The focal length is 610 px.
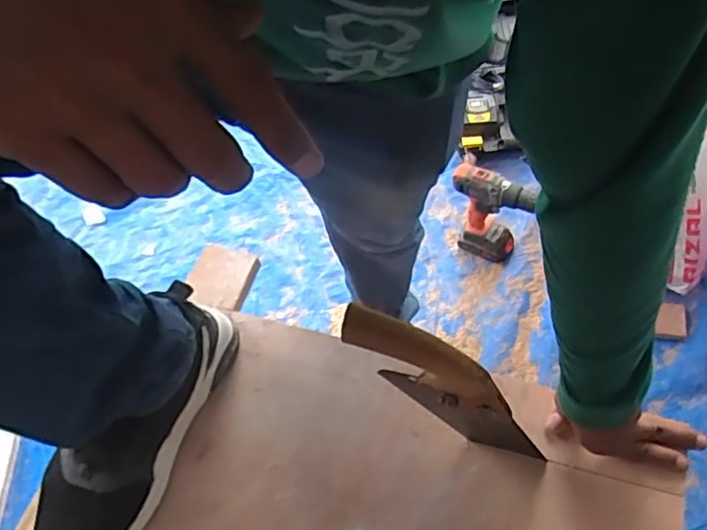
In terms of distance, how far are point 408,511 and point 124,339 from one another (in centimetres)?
31.0

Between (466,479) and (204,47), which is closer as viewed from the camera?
(204,47)

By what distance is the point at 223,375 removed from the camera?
2.334 feet

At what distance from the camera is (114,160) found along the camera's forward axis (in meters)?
0.243

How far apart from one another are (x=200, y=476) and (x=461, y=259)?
2.733 feet

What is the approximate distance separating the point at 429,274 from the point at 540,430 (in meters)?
0.757

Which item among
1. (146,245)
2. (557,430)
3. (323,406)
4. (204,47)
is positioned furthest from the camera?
(146,245)

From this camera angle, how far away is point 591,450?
572 millimetres

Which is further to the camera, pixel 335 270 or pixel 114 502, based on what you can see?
pixel 335 270

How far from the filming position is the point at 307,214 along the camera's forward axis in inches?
57.90

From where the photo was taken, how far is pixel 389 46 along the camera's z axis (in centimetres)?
34.6

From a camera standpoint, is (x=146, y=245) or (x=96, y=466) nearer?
(x=96, y=466)

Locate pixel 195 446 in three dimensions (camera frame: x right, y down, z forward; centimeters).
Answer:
(-16.1, 19.1, 68.4)

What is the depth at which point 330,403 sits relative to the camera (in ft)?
2.249

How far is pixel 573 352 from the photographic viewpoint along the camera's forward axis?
1.468ft

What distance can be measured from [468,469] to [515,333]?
66.6 cm

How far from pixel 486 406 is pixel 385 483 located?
17.4 centimetres

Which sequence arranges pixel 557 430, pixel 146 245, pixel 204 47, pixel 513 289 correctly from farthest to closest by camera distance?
pixel 146 245
pixel 513 289
pixel 557 430
pixel 204 47

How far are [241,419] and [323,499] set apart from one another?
0.129 metres

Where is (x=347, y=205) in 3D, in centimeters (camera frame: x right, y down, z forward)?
(-0.3, -6.9, 71.3)

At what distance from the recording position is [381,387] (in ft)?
2.220

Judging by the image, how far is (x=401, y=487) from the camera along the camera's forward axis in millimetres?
623

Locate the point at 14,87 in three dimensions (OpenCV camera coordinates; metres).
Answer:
(-0.102, -0.055, 0.209)
